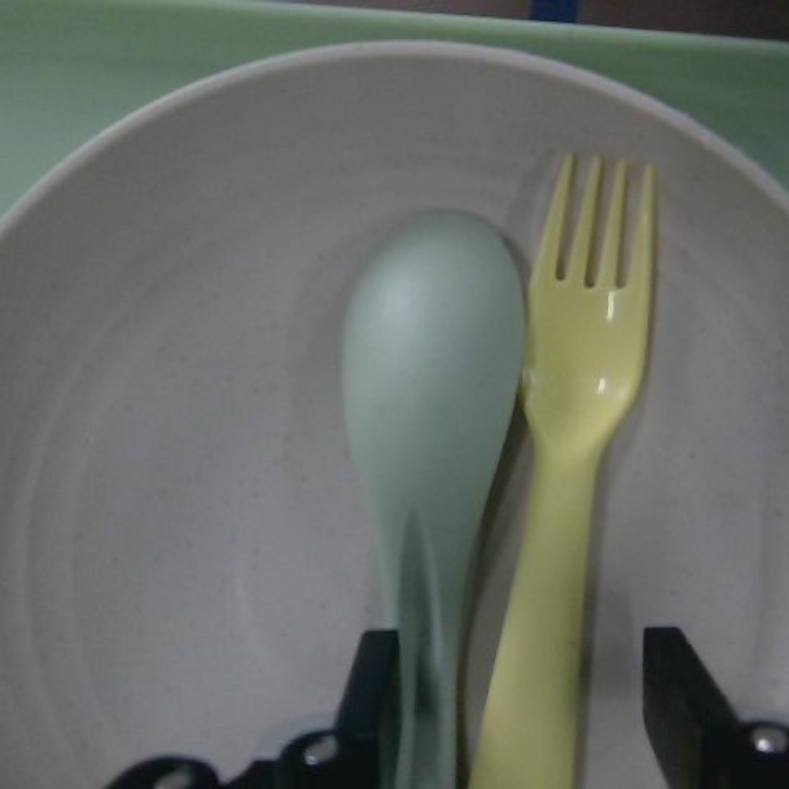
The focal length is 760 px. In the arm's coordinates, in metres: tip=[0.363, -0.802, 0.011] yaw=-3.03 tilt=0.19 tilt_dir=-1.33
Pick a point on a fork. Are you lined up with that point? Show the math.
Fork: at (585, 313)
Where the gripper would land: (520, 671)
Gap right in the image ≈ 0.015 m
Gap up in the image ≈ 0.075 m
Image right, in the arm's axes = (cos(yaw), sin(yaw)) = (cos(-3.03), sin(-3.03)) = (-0.994, -0.111)
Image up, in the arm's axes = (-sin(yaw), cos(yaw)) = (0.111, -0.994)
Move = gap right × image right + gap up × image up = 0.015 × (-0.994, -0.111) + 0.075 × (0.111, -0.994) = (-0.007, -0.076) m
Goal = tip + move = (0.363, -0.802) + (-0.007, -0.076) = (0.356, -0.878) m
Length of the move = √((-0.007)² + (-0.076)²) = 0.076 m
Lined up (within 0.02 m)? 0.076 ≥ 0.02, so no
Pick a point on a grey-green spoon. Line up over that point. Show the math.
Grey-green spoon: at (433, 329)
Where the gripper would land: (520, 671)
Gap right in the image ≈ -0.016 m
Gap up in the image ≈ 0.071 m
Image right, in the arm's axes = (cos(yaw), sin(yaw)) = (cos(-3.03), sin(-3.03)) = (-0.994, -0.111)
Image up, in the arm's axes = (-sin(yaw), cos(yaw)) = (0.111, -0.994)
Move = gap right × image right + gap up × image up = -0.016 × (-0.994, -0.111) + 0.071 × (0.111, -0.994) = (0.024, -0.069) m
Goal = tip + move = (0.363, -0.802) + (0.024, -0.069) = (0.387, -0.871) m
Length of the move = √(0.024² + (-0.069)²) = 0.073 m
Lined up to begin with (within 0.02 m)? 0.073 ≥ 0.02, so no
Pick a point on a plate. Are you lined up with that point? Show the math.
Plate: at (158, 584)
Where the gripper would land: (520, 671)
Gap right in the image ≈ -0.078 m
Gap up in the image ≈ 0.020 m
Image right, in the arm's axes = (cos(yaw), sin(yaw)) = (cos(-3.03), sin(-3.03)) = (-0.994, -0.111)
Image up, in the arm's axes = (-sin(yaw), cos(yaw)) = (0.111, -0.994)
Move = gap right × image right + gap up × image up = -0.078 × (-0.994, -0.111) + 0.020 × (0.111, -0.994) = (0.080, -0.011) m
Goal = tip + move = (0.363, -0.802) + (0.080, -0.011) = (0.443, -0.813) m
Length of the move = √(0.080² + (-0.011)²) = 0.081 m
Lined up (within 0.02 m)? 0.081 ≥ 0.02, so no
